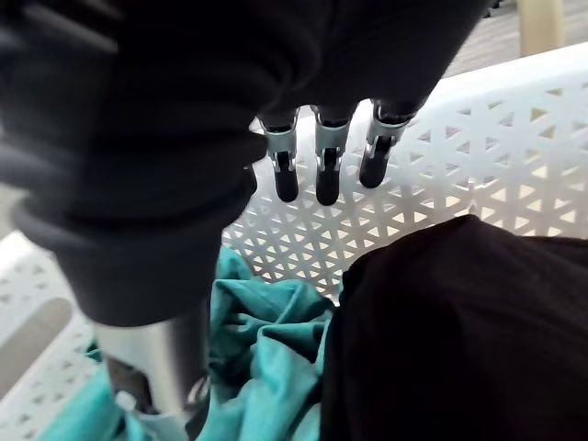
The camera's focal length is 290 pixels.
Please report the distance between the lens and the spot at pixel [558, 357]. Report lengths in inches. 4.7 inches
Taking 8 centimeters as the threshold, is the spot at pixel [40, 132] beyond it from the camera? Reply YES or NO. NO
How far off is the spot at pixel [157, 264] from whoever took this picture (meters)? 0.066 meters
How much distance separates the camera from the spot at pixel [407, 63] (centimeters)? 7.2 centimeters
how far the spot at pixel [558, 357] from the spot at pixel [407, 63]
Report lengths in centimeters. 13.3 centimeters
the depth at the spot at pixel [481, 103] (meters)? 0.150 meters
